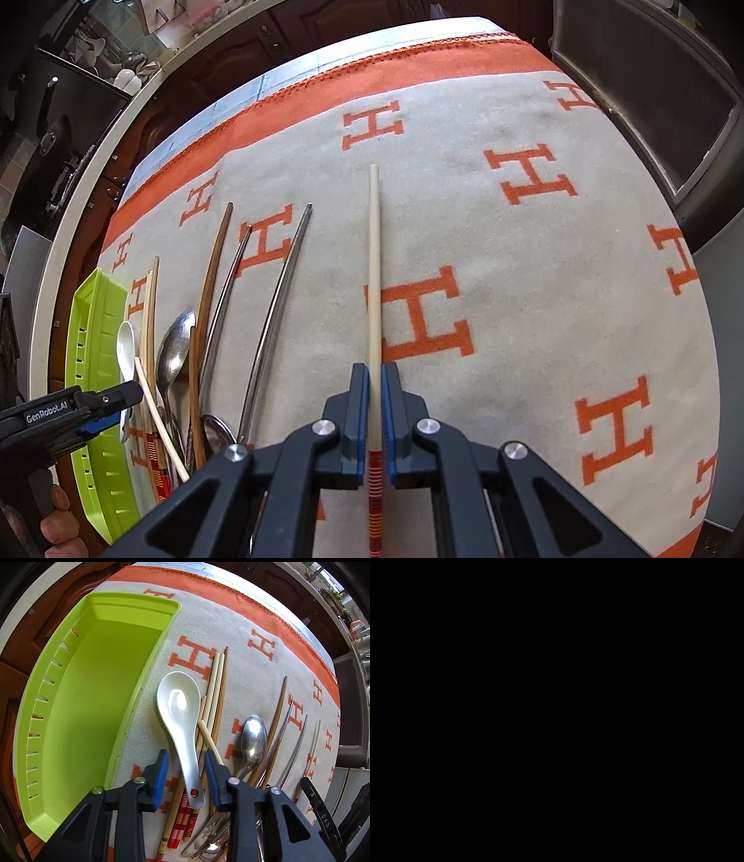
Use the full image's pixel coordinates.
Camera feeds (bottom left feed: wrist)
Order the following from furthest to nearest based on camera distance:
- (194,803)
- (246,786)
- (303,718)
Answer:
(303,718), (194,803), (246,786)

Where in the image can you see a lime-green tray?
(42, 747)

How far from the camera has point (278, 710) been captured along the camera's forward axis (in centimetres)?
16.0

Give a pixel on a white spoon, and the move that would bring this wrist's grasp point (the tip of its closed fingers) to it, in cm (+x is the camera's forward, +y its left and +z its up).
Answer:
[178, 703], offset (0.8, 0.6, 5.0)

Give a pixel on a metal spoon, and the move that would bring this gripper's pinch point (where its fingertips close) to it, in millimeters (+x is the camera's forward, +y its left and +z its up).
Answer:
[253,737], offset (12, -76, 14)

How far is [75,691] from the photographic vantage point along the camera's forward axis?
0.12m

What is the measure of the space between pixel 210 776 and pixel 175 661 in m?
0.12

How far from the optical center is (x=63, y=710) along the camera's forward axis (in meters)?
0.11

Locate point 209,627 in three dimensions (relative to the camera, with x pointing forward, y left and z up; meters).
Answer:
(0.155, -0.033, 0.119)

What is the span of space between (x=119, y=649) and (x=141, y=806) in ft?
0.48

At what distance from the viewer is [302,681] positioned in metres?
0.18

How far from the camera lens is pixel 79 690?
0.12 metres

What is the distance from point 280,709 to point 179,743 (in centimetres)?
14.3

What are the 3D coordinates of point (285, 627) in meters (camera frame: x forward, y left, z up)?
(0.191, -0.210, 0.188)

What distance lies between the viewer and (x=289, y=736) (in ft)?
0.54

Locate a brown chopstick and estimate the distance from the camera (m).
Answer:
[279, 714], 0.158 m

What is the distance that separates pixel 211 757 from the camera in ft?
0.34

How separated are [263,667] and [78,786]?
0.27 metres

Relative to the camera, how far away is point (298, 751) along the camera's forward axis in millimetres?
167

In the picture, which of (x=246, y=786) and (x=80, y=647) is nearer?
(x=246, y=786)
